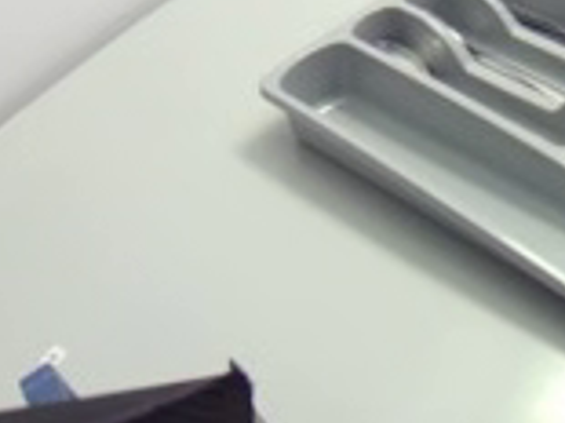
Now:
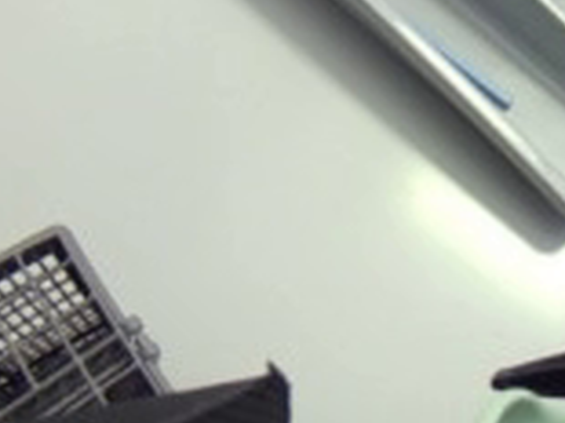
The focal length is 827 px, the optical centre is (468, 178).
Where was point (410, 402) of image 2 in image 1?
out of view
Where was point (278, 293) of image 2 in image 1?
out of view
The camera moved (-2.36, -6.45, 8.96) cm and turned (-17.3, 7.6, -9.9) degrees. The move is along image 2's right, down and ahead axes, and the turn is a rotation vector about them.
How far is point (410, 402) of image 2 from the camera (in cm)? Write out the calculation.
In image 1: out of view, so can't triangulate
Depth by eye ~ 40.4 cm
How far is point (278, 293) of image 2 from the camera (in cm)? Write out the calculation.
In image 1: out of view, so can't triangulate
Depth by eye ~ 41.5 cm
